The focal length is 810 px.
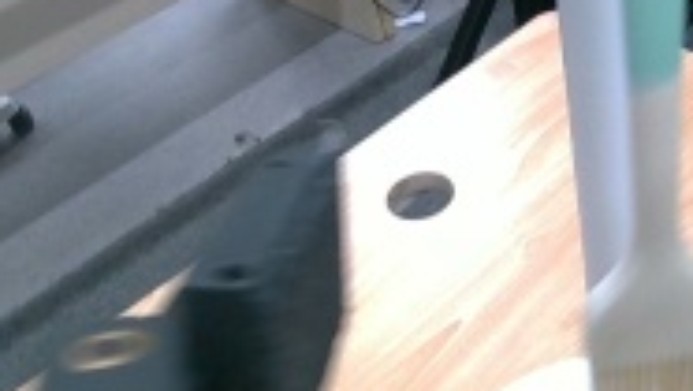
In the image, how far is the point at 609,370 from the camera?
0.524ft

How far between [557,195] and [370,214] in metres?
0.134

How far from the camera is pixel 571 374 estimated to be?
17.05 inches

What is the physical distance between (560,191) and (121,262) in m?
1.170

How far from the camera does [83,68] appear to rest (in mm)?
2196

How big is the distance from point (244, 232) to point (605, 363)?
0.101m

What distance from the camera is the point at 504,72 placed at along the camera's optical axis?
0.673 meters

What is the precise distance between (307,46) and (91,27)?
61.2 cm

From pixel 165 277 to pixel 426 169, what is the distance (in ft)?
3.252

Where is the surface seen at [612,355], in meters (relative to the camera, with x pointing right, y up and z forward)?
(0.053, -0.032, 0.158)

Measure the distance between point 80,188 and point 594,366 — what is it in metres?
1.731

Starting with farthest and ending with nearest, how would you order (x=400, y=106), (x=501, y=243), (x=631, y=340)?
(x=400, y=106)
(x=501, y=243)
(x=631, y=340)

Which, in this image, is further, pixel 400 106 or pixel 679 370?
pixel 400 106

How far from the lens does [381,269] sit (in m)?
0.545

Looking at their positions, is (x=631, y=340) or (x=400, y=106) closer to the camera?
(x=631, y=340)

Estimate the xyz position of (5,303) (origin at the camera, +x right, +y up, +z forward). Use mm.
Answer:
(-612, -194, 1573)

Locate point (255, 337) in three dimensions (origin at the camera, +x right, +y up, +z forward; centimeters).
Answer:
(-0.8, -1.3, 7.6)

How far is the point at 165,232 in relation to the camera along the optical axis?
5.267 ft

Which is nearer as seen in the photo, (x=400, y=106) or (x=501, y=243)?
(x=501, y=243)

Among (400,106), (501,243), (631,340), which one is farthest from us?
(400,106)

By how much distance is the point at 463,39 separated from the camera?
59.97 inches

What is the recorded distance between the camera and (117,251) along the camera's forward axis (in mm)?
1598

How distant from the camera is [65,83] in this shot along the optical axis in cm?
215.0
